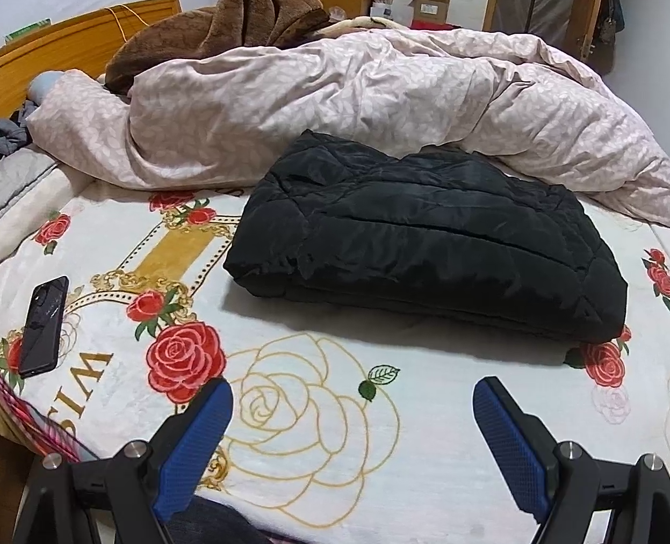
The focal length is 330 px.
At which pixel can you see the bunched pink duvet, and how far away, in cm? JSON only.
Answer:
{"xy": [356, 97], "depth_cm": 49.8}

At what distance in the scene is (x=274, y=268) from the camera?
12.84 inches

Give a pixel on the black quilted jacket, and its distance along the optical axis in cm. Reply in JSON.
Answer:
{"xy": [426, 253], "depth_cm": 30.5}

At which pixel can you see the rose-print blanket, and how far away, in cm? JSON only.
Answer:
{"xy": [335, 457], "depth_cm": 25.6}

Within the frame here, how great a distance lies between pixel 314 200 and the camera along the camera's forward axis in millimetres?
361

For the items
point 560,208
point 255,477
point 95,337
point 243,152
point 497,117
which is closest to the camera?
point 255,477

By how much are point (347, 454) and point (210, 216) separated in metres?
0.394

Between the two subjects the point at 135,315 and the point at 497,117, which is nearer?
the point at 135,315

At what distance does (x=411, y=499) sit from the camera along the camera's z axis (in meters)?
0.229

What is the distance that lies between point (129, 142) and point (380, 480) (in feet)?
2.106

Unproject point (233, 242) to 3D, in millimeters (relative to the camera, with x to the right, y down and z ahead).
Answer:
(-110, -33, 349)

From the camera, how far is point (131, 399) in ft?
0.891

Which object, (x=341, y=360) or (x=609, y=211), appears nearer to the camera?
(x=341, y=360)

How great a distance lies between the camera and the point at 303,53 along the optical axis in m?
0.492

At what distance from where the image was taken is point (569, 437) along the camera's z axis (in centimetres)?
26.0

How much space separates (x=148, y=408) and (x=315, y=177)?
1.065 ft

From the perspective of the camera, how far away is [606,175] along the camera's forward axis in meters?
0.549

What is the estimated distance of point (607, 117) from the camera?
51.7cm

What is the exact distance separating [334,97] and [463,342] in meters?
0.426

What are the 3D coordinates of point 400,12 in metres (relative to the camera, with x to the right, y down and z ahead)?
(0.499, -2.141, 2.054)

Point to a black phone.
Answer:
[43,326]
